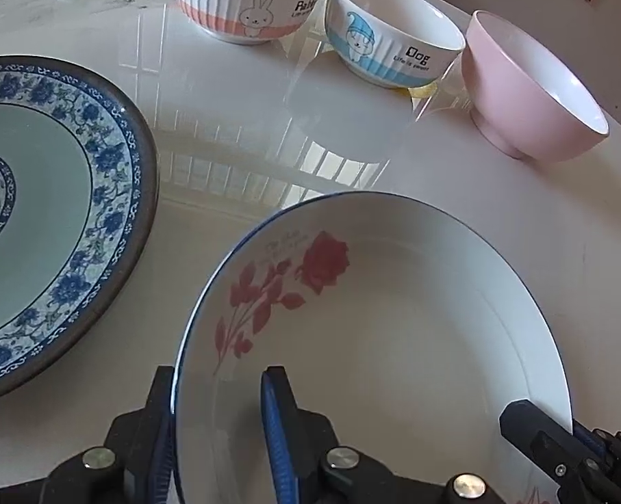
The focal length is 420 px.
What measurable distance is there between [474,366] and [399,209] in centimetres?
7.6

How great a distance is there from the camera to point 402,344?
0.164 m

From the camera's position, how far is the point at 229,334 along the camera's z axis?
123 millimetres

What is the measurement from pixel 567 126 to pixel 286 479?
0.983ft

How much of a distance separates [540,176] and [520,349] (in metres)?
0.235

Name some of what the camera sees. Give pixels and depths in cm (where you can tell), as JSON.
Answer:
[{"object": "dog bowl", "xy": [395, 29]}, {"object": "rose plate", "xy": [385, 334], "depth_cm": 16.3}, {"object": "pink bowl", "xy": [532, 94], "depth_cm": 25.4}]

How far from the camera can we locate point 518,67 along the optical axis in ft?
0.821

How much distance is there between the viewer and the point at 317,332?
0.493 ft

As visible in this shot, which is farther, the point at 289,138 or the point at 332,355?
the point at 289,138

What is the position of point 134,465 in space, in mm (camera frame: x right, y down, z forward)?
(-33, 42, 70)

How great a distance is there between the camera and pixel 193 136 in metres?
0.218

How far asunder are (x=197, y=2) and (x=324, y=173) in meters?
0.146

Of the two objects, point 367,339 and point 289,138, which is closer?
point 367,339

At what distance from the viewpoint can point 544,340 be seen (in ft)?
0.554

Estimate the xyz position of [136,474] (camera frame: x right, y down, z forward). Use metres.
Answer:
(-0.032, 0.043, 0.068)

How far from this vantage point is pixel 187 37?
27.1 centimetres

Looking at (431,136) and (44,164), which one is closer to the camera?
(44,164)

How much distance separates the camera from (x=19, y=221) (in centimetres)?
14.6
